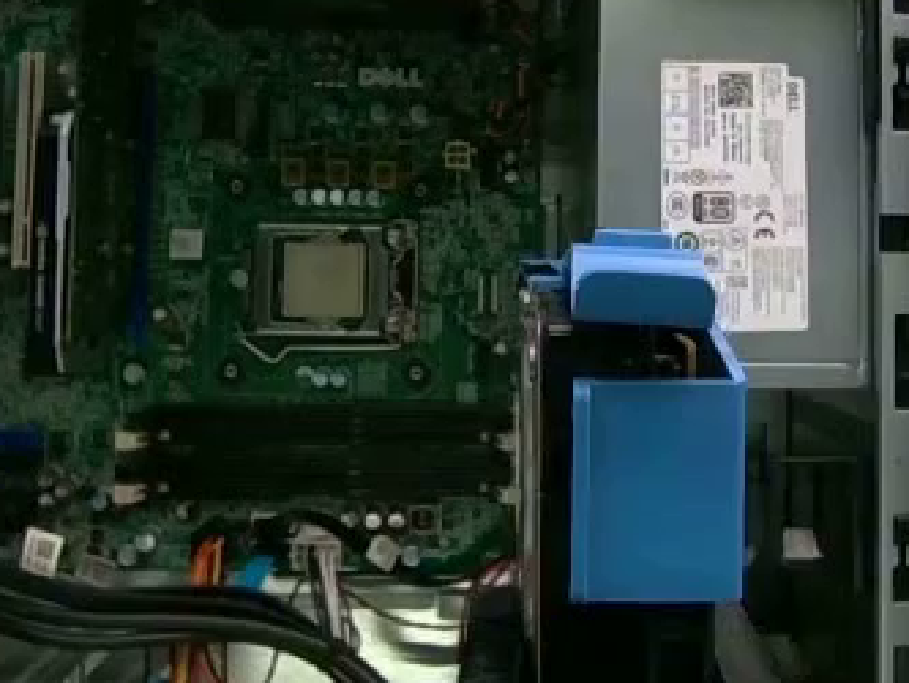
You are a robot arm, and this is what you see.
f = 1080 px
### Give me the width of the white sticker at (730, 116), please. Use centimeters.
4.2 centimeters

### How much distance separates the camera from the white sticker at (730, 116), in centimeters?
31.3 centimeters

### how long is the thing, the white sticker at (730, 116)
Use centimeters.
7.6 centimeters

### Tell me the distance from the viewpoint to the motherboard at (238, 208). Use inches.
17.3 inches

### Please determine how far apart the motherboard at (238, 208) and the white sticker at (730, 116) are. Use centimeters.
22.1 centimeters

